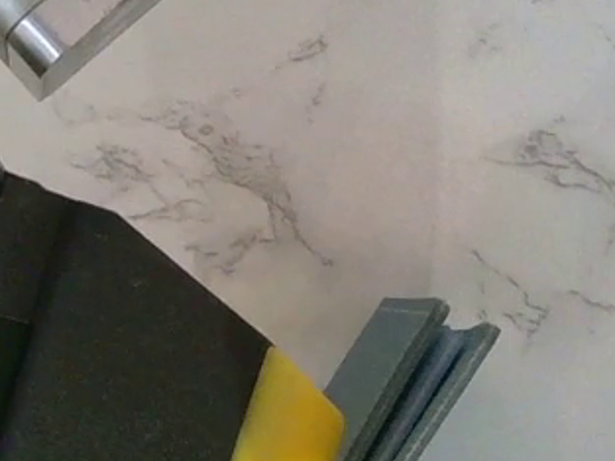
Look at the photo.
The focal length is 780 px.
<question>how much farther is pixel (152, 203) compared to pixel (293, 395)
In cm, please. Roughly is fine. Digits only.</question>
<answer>15</answer>
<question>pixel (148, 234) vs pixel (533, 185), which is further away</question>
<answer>pixel (148, 234)</answer>
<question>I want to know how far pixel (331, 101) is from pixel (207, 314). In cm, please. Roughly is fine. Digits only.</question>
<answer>16</answer>
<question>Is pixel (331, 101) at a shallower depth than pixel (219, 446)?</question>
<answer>No</answer>
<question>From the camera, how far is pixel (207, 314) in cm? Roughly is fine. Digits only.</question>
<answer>11</answer>
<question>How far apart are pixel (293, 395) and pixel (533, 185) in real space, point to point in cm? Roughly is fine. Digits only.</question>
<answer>13</answer>
